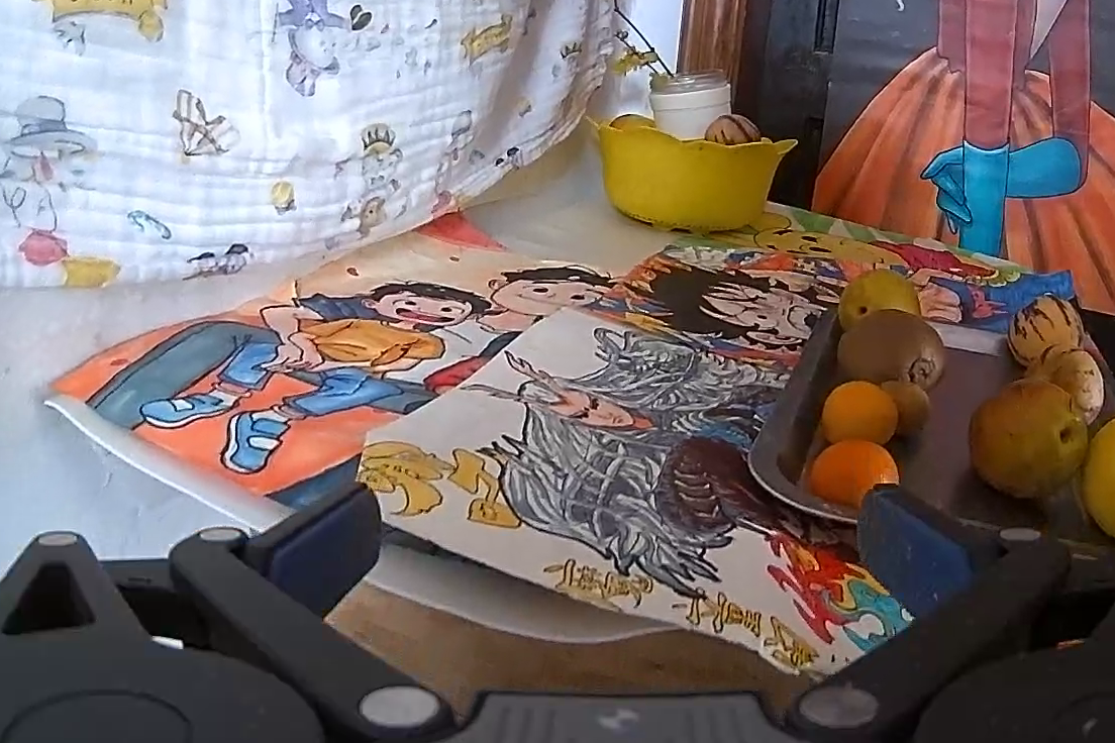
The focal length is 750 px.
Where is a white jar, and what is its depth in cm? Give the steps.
Location: (689, 101)
Endpoints: (652, 108), (730, 102)
Apparent span = sqrt((730 - 652)**2 + (108 - 102)**2) = 78 px
Actual span ~ 7.7 cm
Depth = focal length * actual span / apparent span = 750 * 7.7 / 78 = 74.0 cm
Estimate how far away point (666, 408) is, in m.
0.344
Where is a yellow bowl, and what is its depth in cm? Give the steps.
Location: (666, 184)
Endpoints: (603, 172), (769, 188)
Apparent span = sqrt((769 - 603)**2 + (188 - 172)**2) = 167 px
Actual span ~ 16.6 cm
Depth = focal length * actual span / apparent span = 750 * 16.6 / 167 = 74.6 cm
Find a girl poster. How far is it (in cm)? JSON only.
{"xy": [1014, 70], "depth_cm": 94.3}
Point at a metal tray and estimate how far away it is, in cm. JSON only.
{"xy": [935, 470], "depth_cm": 30.6}
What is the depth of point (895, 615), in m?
0.213
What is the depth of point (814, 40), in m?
1.018
